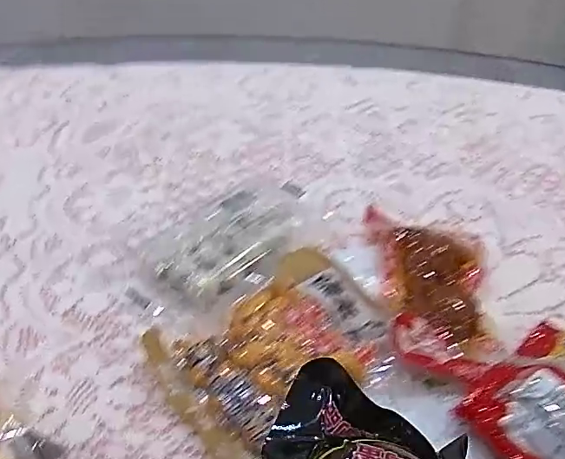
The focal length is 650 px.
[request] Could you estimate how far the brown-red packet at (436, 276) is from the camera, in mm? Reply in plain English.
[reply] The range from the camera to the brown-red packet at (436, 276) is 304 mm.
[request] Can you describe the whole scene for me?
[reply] Several shiny packets, which look like packaged snacks, lie close together on a pale patterned surface. Some are clear with visible contents, while others are black or red. A grey band runs along the far edge of the surface, and the picture is slightly blurry.
[request] From the camera, how far is the surface at (456, 385), in mm? Reply in plain English.
[reply] From the look of it, the surface at (456, 385) is 251 mm from the camera.
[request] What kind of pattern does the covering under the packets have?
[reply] A lacy, floral-looking pattern
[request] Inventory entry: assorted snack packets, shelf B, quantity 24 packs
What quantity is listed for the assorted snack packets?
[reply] 24 packs
[request] between the surface at (409, 442) and the surface at (359, 36) which is further from camera
Reply in plain English.
[reply] From the camera's viewpoint, the farther of the surface at (409, 442) and the surface at (359, 36) is the surface at (359, 36).
[request] Give me the range from the camera to the spot at (272, 346). Report lengths in mm. Reply in plain English.
[reply] The distance between the lens and the spot at (272, 346) is 253 mm.
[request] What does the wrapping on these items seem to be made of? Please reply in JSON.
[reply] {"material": "shiny plastic film"}
